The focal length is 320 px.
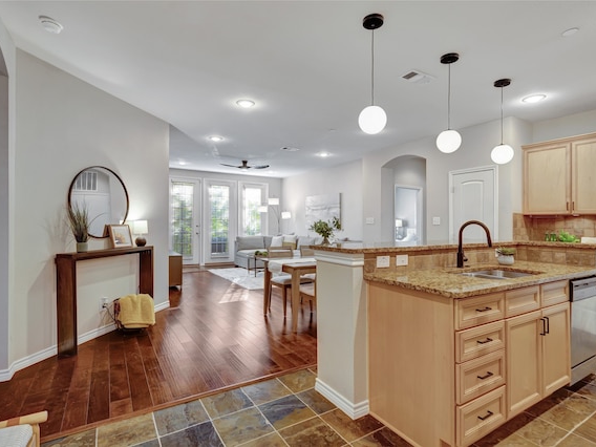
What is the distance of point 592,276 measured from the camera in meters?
2.48

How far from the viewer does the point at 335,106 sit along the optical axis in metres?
3.96

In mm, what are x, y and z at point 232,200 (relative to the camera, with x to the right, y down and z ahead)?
(-1946, -672, 9439)

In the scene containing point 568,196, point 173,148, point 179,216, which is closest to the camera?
point 568,196

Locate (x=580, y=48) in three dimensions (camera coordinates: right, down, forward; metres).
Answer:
(2.34, -1.45, 2.64)

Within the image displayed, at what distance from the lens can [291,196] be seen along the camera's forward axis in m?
9.87

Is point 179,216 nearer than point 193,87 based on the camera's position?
No

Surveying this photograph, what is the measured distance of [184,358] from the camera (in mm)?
2954

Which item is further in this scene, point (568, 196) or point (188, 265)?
point (188, 265)

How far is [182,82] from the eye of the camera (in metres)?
3.27

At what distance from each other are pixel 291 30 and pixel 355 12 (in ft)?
1.61

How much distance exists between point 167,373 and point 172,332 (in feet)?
3.53

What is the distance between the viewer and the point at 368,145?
19.4 ft

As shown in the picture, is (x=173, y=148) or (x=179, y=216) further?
(x=179, y=216)

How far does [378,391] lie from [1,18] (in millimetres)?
3676

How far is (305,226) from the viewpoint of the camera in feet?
30.2

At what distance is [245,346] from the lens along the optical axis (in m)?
3.24

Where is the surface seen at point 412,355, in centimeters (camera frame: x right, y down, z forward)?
(65, 74, 179)

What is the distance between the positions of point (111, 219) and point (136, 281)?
93 centimetres

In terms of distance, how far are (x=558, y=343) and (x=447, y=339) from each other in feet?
4.02

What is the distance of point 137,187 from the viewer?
4095 mm

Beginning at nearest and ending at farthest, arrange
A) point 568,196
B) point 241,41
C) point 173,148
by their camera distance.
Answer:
1. point 241,41
2. point 568,196
3. point 173,148

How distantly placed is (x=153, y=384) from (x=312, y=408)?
1254 millimetres
